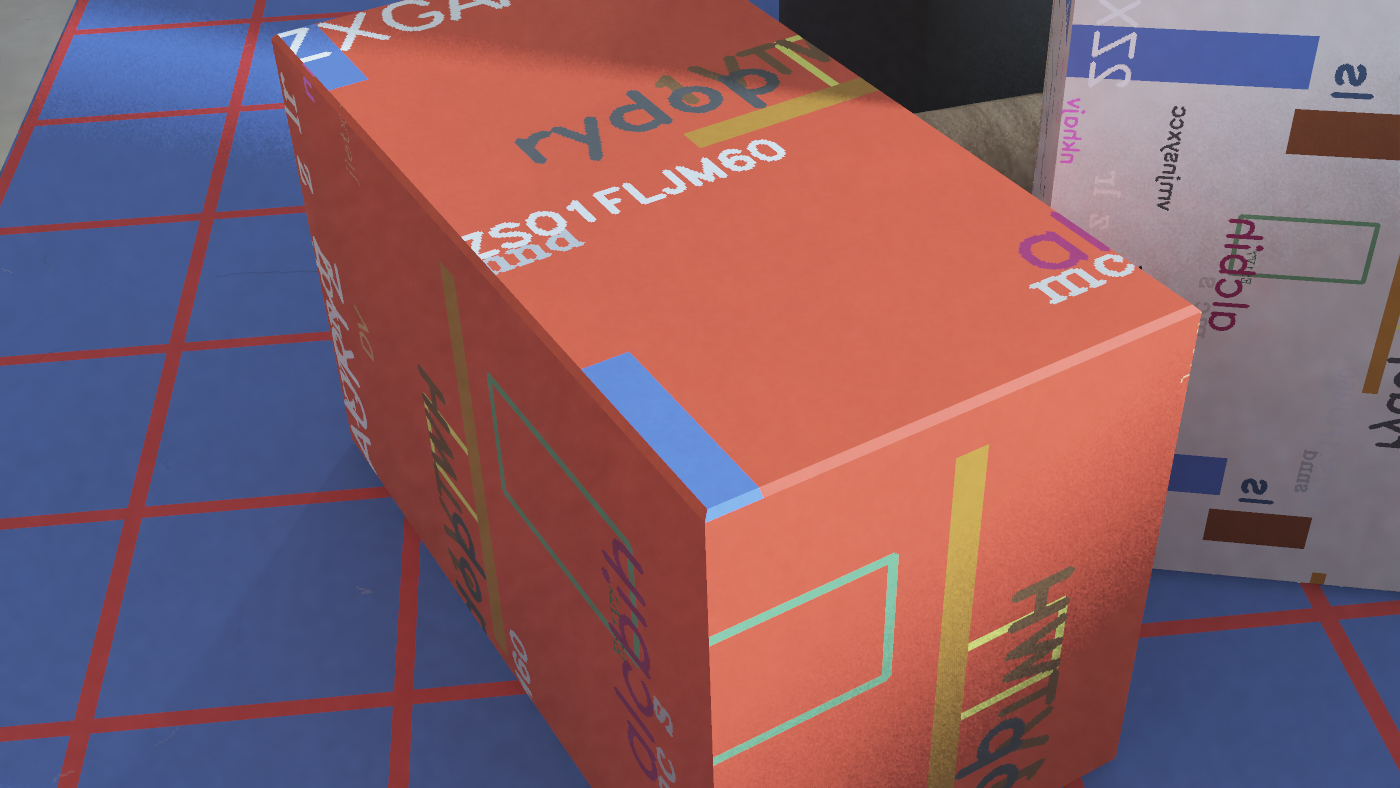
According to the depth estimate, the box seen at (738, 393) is 0.175 m from the camera.
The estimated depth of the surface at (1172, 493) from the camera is 0.250 m.
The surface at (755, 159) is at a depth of 0.212 m.
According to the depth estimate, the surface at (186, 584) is 0.265 m from the camera.
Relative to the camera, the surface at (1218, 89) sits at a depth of 0.210 m.
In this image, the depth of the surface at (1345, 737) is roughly 0.235 m.
